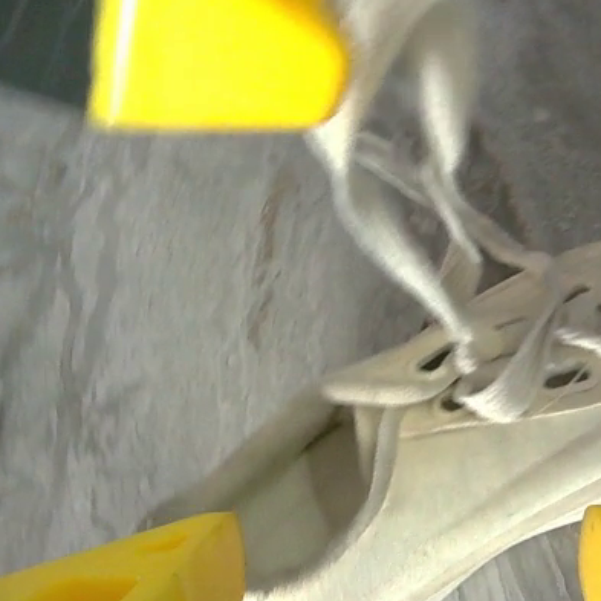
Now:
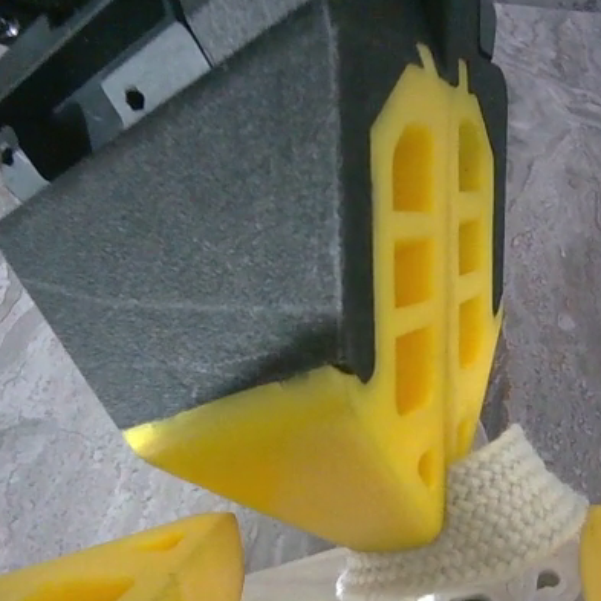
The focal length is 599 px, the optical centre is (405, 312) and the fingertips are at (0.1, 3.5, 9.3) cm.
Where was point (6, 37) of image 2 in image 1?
out of view
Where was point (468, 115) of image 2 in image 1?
out of view
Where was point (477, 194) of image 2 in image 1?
out of view
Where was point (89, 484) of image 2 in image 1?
[197, 406]
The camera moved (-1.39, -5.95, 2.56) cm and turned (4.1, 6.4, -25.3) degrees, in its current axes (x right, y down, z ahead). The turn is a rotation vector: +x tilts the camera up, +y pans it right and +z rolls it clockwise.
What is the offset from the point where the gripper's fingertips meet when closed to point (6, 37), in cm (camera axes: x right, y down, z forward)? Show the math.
Same point in image 1: out of view, so can't triangulate
Depth by eye ≈ 8.2 cm
Right of the camera = (x - centre x) * depth / focal length = (6 - 405) * 8.2 / 599 = -5.5 cm
Down from the camera = (y - centre y) * depth / focal length = (37 - 312) * 8.2 / 599 = -3.8 cm
Offset = (right, down, depth) - fingertips = (-5.5, -3.8, 8.2) - (0.1, 3.5, 9.3) = (-5.6, -7.3, -1.1) cm
If I closed now, would that point be between the fingertips? no
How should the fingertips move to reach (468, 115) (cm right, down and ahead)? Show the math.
Same point in image 1: out of view, so can't triangulate
Depth by eye ≈ 8.2 cm
Right of the camera = (x - centre x) * depth / focal length = (468 - 405) * 8.2 / 599 = 0.9 cm
Down from the camera = (y - centre y) * depth / focal length = (115 - 312) * 8.2 / 599 = -2.7 cm
Offset = (right, down, depth) - fingertips = (0.9, -2.7, 8.2) - (0.1, 3.5, 9.3) = (0.8, -6.2, -1.1) cm
If I closed now, would that point be between the fingertips? no
